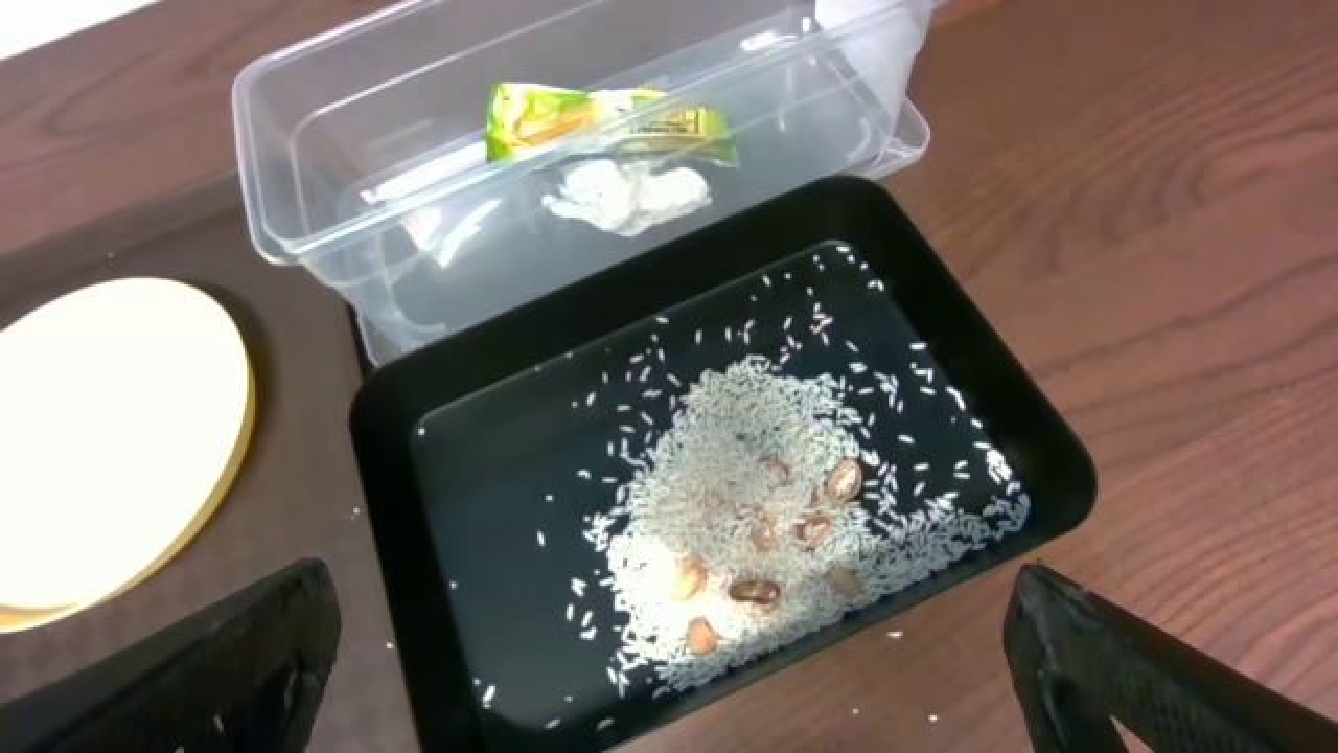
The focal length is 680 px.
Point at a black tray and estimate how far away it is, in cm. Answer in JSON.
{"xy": [481, 429], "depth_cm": 32.9}
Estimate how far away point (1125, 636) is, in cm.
7.2
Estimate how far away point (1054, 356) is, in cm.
30.8
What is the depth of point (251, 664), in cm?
7.7
